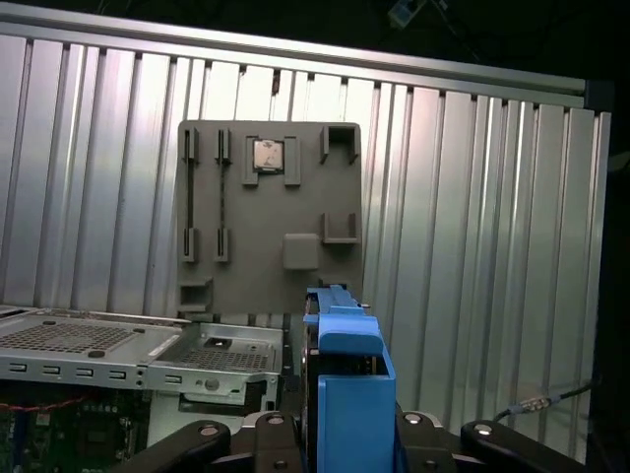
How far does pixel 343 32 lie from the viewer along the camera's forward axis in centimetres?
129.5

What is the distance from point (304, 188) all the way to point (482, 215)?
0.711 ft

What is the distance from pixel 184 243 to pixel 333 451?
34.8 centimetres

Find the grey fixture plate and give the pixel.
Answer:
(271, 218)

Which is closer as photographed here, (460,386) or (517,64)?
(460,386)

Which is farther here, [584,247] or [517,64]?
[517,64]

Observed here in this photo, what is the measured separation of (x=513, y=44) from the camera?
1333 millimetres

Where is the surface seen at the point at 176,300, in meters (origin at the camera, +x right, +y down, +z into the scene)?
(-0.141, 0.060, 0.397)

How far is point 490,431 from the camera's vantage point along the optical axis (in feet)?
0.339

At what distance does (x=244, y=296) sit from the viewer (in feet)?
1.432

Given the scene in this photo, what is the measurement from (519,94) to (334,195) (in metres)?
0.262

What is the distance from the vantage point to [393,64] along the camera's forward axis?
46.1 cm

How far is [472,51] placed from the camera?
1324mm

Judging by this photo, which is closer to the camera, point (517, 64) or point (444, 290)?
point (444, 290)

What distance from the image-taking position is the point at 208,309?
42.6 cm

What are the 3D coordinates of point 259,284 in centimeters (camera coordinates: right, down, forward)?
(-6.2, 4.8, 43.8)

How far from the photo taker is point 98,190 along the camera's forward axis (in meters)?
0.435

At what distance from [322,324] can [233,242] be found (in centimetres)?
33.3
